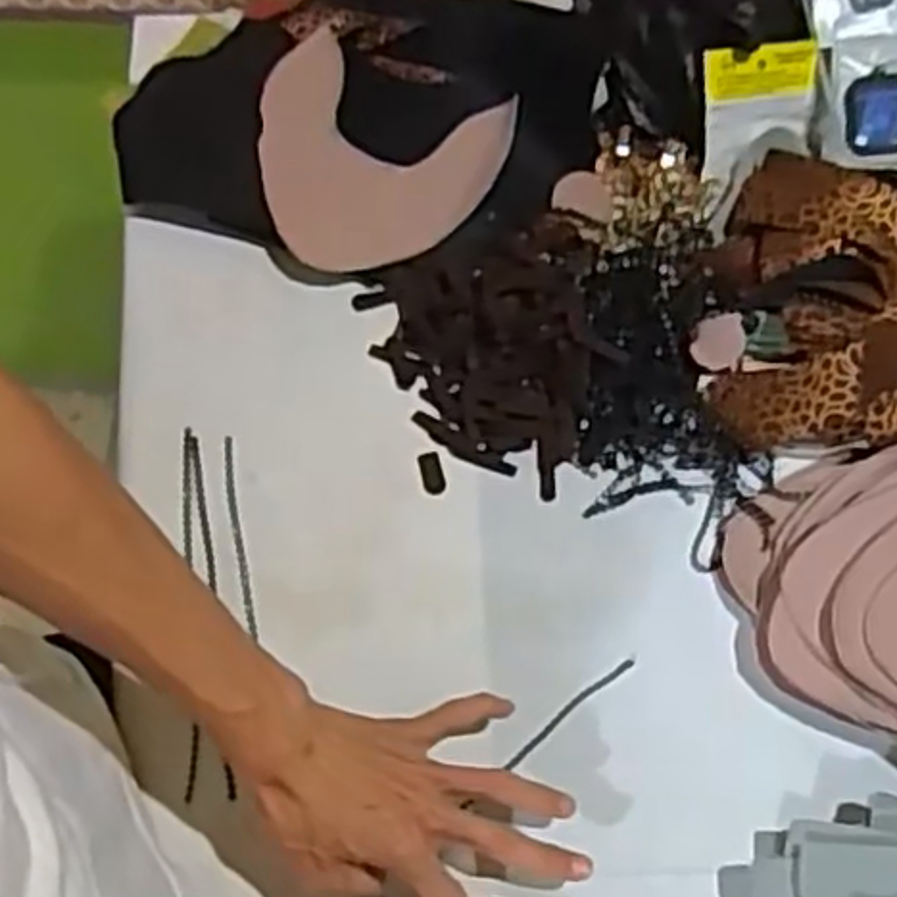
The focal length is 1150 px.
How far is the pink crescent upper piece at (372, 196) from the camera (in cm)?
75.1
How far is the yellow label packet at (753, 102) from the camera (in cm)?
71.8
